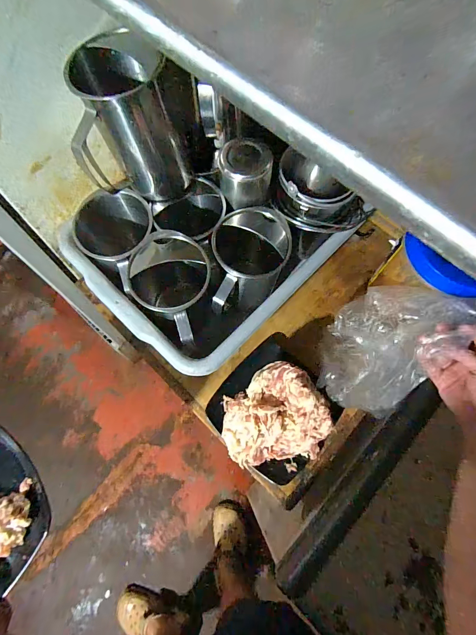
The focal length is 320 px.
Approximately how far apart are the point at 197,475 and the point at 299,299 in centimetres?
92.6

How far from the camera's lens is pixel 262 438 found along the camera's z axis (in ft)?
1.689

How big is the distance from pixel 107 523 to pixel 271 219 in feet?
4.121

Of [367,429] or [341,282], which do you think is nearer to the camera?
[367,429]

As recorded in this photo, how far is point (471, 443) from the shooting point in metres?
0.423

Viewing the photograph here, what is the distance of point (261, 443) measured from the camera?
523mm

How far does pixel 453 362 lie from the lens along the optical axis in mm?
453

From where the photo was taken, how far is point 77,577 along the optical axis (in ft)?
3.679

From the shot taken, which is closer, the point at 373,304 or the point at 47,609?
the point at 373,304

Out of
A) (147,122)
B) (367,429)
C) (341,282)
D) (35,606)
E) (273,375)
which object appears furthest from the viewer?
(35,606)

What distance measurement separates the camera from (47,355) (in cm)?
137.0

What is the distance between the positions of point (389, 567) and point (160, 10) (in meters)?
0.654

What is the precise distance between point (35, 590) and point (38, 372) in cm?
75.3

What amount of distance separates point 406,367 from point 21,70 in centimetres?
62.1

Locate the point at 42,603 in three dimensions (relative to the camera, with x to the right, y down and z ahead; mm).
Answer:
(-652, 954, 1074)

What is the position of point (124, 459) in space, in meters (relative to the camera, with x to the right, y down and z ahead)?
(-0.454, 0.568, 1.292)

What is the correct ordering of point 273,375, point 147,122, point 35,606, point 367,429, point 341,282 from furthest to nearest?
point 35,606, point 341,282, point 367,429, point 273,375, point 147,122

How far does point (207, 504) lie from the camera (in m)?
1.215

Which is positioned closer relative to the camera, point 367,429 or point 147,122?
point 147,122

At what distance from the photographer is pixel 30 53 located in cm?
38.1

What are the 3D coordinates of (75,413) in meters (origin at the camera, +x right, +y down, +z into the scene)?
(-0.662, 0.388, 1.309)

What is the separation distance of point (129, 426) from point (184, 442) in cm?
23.7

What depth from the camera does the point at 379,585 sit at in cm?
46.2
